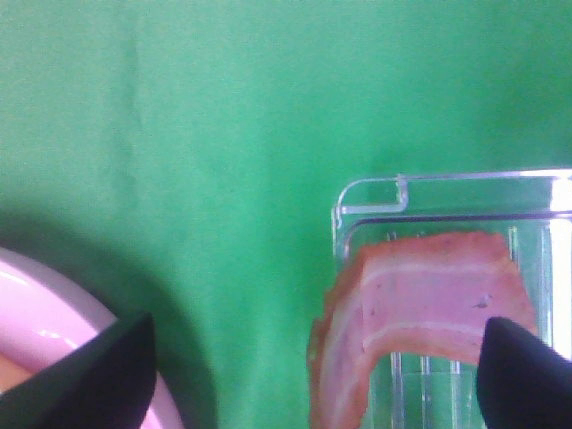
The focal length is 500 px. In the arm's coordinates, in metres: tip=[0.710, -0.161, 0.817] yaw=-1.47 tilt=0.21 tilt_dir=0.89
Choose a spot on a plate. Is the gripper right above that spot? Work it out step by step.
Plate: at (76, 317)
Where the gripper would land: (345, 260)
Gap right in the image ≈ -0.090 m
Gap up in the image ≈ -0.014 m
Image right, in the arm's axes = (cos(yaw), sin(yaw)) = (cos(-1.47), sin(-1.47)) = (0.101, -0.995)
Image up, in the arm's axes = (-sin(yaw), cos(yaw)) = (0.995, 0.101)
Move = gap right · image right + gap up · image up = -0.090 · (0.101, -0.995) + (-0.014) · (0.995, 0.101) = (-0.023, 0.088) m
Target = tip + move = (0.710, -0.161) + (-0.023, 0.088) = (0.687, -0.073) m
Length of the move = √((-0.023)² + 0.088²) = 0.091 m
Lined up (within 0.02 m)? 0.091 ≥ 0.02, so no
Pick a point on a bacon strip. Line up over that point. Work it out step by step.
Bacon strip: at (423, 295)
Where the gripper would land: (345, 260)
Gap right in the image ≈ 0.029 m
Gap up in the image ≈ -0.009 m
Image right, in the arm's axes = (cos(yaw), sin(yaw)) = (cos(-1.47), sin(-1.47)) = (0.101, -0.995)
Image up, in the arm's axes = (-sin(yaw), cos(yaw)) = (0.995, 0.101)
Move = gap right · image right + gap up · image up = 0.029 · (0.101, -0.995) + (-0.009) · (0.995, 0.101) = (-0.006, -0.030) m
Target = tip + move = (0.710, -0.161) + (-0.006, -0.030) = (0.704, -0.191) m
Length of the move = √((-0.006)² + (-0.030)²) = 0.031 m
Lined up to begin with (within 0.02 m)? 0.031 ≥ 0.02, so no
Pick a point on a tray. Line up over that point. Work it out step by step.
Tray: at (567, 222)
Where the gripper would land: (345, 260)
Gap right in the image ≈ 0.081 m
Gap up in the image ≈ 0.018 m
Image right, in the arm's axes = (cos(yaw), sin(yaw)) = (cos(-1.47), sin(-1.47)) = (0.101, -0.995)
Image up, in the arm's axes = (-sin(yaw), cos(yaw)) = (0.995, 0.101)
Move = gap right · image right + gap up · image up = 0.081 · (0.101, -0.995) + 0.018 · (0.995, 0.101) = (0.026, -0.079) m
Target = tip + move = (0.710, -0.161) + (0.026, -0.079) = (0.736, -0.240) m
Length of the move = √(0.026² + (-0.079)²) = 0.083 m
Lined up to begin with (within 0.02 m)? 0.083 ≥ 0.02, so no
